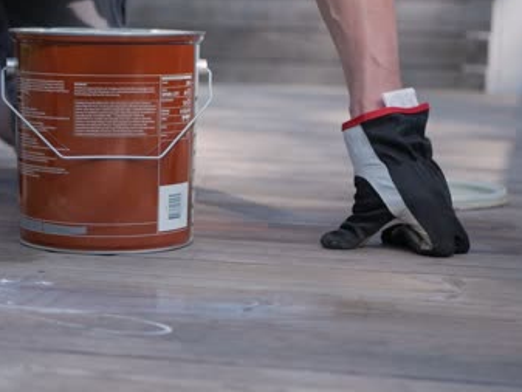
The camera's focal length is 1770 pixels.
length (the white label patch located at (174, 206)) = 0.05m
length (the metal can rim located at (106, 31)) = 0.18m
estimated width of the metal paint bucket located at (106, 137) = 0.17m
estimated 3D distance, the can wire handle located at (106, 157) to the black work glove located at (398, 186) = 0.28m
